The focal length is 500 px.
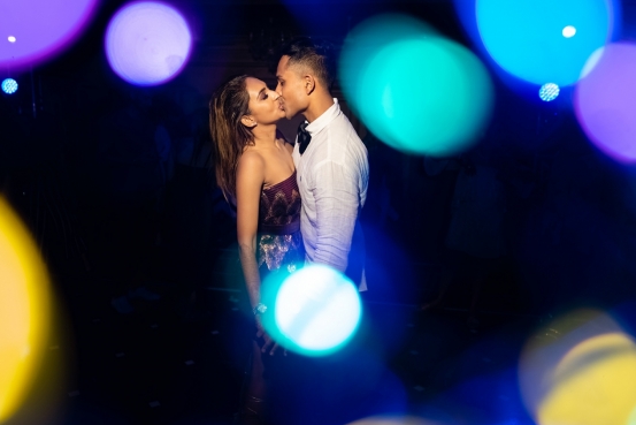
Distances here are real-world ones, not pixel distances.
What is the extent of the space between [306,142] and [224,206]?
318 cm

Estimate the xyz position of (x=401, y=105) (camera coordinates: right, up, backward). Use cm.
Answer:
(111, 142, -668)

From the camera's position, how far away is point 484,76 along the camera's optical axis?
6424 mm

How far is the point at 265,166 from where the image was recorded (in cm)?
222

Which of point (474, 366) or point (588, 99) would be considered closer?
point (474, 366)

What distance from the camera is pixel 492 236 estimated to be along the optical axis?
422 cm

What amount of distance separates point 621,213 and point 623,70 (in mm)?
2617

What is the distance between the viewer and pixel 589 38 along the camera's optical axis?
19.4 ft

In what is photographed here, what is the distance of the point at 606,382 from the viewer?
325 cm

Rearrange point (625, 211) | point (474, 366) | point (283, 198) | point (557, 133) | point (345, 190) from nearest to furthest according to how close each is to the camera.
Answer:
point (345, 190), point (283, 198), point (474, 366), point (625, 211), point (557, 133)

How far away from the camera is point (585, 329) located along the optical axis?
3.91m

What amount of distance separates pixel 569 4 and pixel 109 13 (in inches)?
227

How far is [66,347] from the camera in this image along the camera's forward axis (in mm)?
3570

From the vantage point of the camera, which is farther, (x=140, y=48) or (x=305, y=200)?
(x=140, y=48)

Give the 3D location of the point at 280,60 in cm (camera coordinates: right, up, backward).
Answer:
(-15, 61, -203)

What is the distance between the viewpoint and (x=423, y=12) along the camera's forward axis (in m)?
6.22

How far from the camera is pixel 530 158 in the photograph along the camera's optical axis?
4.74 metres

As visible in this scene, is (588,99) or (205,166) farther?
(588,99)

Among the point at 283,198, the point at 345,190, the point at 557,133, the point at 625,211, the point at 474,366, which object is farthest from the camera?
the point at 557,133

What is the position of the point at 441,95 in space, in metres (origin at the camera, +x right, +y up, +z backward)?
(1.61, 1.53, -6.61)

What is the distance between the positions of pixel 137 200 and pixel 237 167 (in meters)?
3.10

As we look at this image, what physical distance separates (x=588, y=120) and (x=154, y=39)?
569 centimetres

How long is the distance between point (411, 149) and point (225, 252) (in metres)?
2.59
